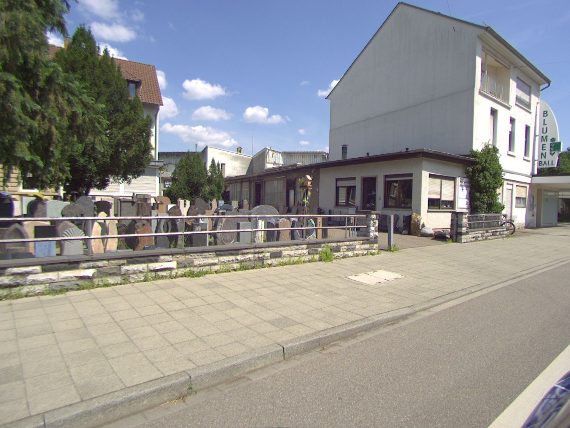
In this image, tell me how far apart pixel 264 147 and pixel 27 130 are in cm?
3475

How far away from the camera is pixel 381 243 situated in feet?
38.5

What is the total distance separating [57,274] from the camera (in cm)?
489

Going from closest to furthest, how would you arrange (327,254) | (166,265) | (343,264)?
(166,265) → (343,264) → (327,254)

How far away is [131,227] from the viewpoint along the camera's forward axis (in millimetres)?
7095

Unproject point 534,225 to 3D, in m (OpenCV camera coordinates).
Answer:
(17.39, 0.76, 24.83)

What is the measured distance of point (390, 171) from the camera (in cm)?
1647

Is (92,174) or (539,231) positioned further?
(539,231)

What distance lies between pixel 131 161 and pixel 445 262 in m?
13.7

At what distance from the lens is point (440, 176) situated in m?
16.1

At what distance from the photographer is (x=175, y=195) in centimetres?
1793

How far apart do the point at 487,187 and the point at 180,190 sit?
1566cm

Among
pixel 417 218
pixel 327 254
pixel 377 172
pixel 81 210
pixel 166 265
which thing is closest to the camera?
pixel 166 265

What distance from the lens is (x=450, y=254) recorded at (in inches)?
406

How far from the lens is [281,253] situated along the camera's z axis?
7.55 m

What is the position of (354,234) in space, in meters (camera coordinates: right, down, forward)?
(2.09, 0.60, 10.71)

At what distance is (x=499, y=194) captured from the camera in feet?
63.6

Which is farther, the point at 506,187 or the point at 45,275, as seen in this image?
the point at 506,187

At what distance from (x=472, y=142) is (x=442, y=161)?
352 centimetres

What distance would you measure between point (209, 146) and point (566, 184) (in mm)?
34721

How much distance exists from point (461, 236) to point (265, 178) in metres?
17.0

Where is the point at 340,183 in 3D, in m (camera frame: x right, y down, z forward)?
(3.06, -1.63, 19.56)

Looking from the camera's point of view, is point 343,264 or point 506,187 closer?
point 343,264
